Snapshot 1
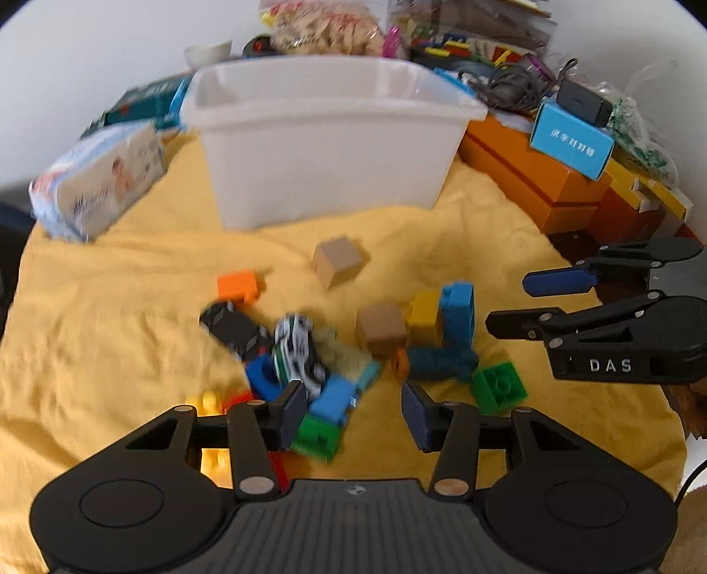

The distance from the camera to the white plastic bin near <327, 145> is 24.5 centimetres.
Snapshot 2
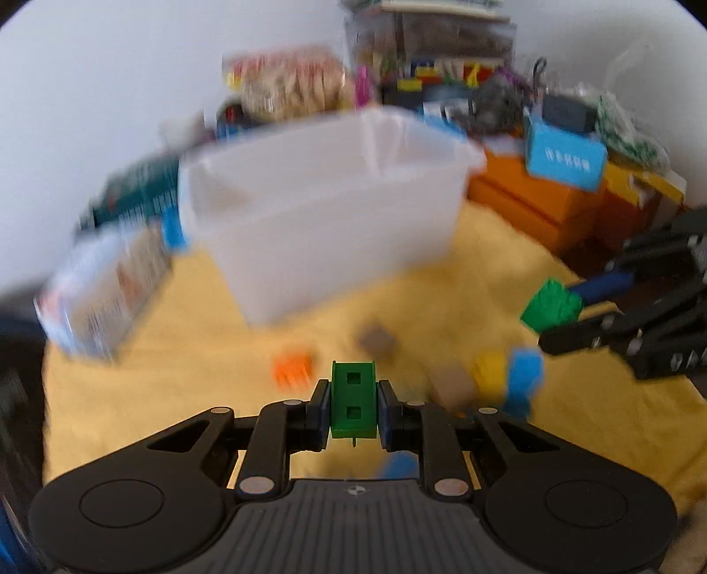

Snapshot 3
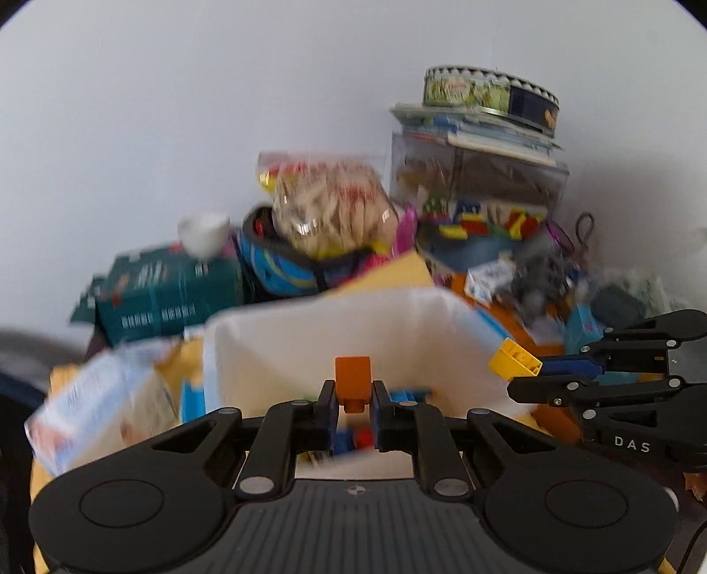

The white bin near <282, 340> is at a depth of 32.2 centimetres.
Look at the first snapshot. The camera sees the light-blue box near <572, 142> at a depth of 27.8 centimetres.
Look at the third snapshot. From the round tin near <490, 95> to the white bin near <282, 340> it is 44.7 centimetres.
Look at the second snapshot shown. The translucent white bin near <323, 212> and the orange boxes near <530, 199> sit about 28.5 centimetres from each other.
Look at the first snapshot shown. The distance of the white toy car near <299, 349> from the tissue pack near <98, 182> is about 29.1 centimetres.
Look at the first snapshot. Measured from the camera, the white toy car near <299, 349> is 20.1 centimetres away.
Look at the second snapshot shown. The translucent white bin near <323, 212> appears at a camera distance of 23.4 centimetres.
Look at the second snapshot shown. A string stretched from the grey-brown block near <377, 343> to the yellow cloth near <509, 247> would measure 21.3 centimetres.
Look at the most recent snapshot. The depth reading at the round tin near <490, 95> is 37.8 centimetres.
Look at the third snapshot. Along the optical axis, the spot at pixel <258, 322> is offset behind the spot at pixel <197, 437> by 22.0 centimetres.
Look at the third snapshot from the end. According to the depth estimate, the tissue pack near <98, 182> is 25.0 centimetres from the camera.
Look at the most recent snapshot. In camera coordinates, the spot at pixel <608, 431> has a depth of 11.4 centimetres.
